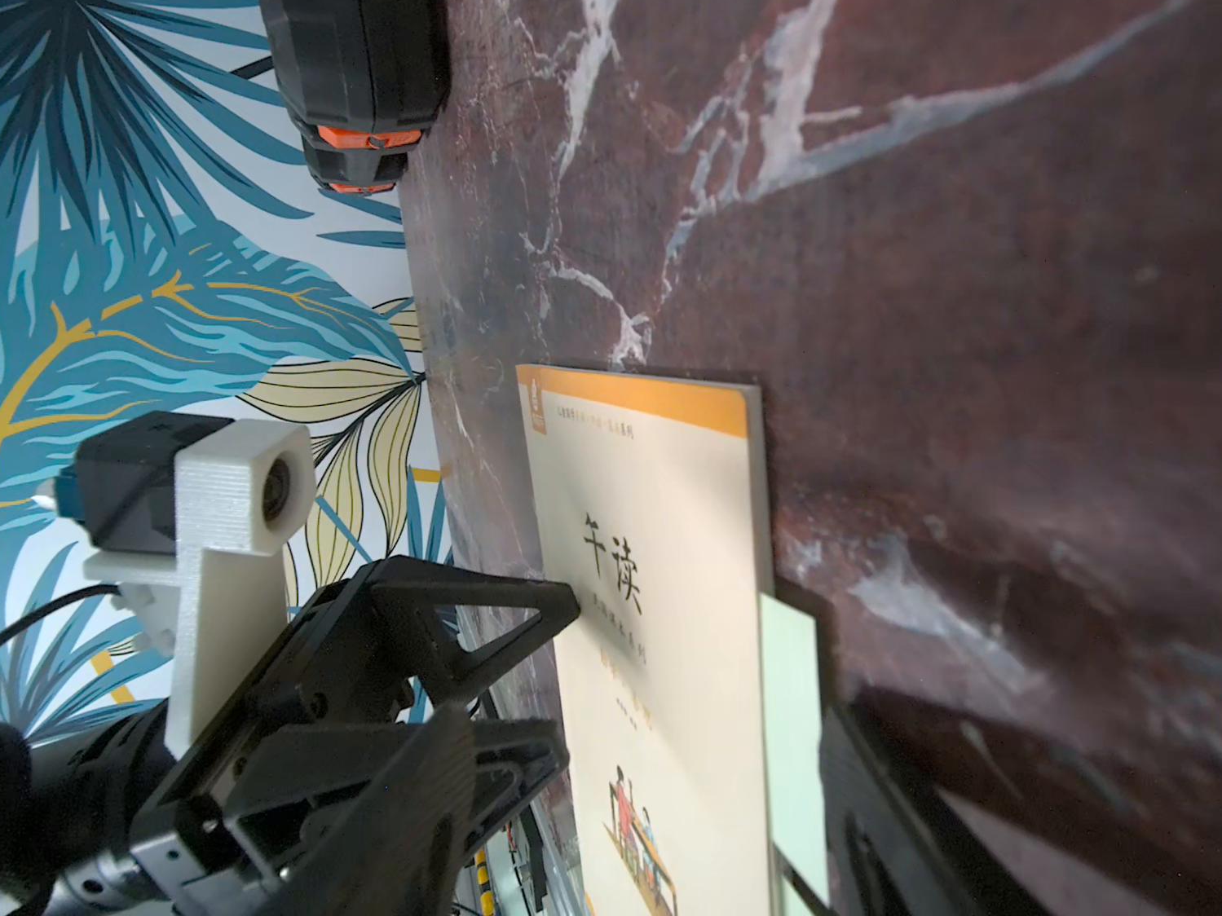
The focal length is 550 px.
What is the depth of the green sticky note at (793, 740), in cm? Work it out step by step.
Physical size ≈ 5.5 cm
Opposite edges: (787, 605), (799, 873)
Size in pixels = √((799 - 787)² + (873 - 605)²) = 268 px
Depth = focal length × physical size / size in pixels = 550 × 5.5 / 268 = 11.3 cm
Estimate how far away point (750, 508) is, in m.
0.106
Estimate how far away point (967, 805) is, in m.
0.077
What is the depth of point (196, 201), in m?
0.579
